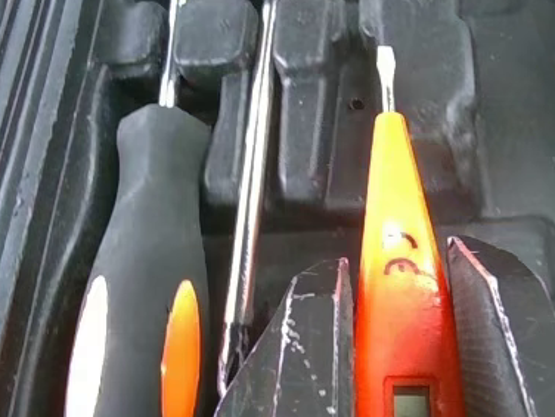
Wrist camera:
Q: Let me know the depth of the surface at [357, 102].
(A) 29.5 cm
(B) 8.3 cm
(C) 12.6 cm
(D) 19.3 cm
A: C
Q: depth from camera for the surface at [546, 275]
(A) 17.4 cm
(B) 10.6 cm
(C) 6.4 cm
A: B
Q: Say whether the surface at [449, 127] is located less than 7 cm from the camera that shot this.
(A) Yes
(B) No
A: B
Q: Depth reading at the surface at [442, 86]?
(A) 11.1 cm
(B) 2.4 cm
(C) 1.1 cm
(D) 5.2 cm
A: A
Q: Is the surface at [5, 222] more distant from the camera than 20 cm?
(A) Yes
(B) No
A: B
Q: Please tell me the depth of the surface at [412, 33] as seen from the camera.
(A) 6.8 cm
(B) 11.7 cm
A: B
